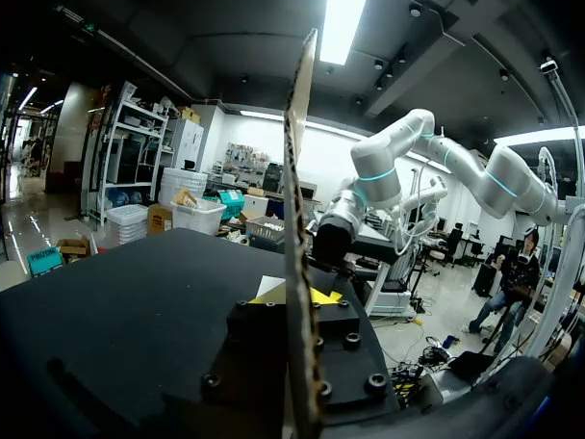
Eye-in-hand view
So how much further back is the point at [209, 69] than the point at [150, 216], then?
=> 1.85 m.
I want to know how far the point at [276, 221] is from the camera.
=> 1.53 m.
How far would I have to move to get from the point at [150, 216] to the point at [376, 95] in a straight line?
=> 4.14 m.
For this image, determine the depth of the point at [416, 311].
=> 1.76 m.
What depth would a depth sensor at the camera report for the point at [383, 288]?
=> 1.60 m.
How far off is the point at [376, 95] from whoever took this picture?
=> 3.17 m.
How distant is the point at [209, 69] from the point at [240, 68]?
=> 0.82 m.
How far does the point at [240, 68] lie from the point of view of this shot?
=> 3.44 m.
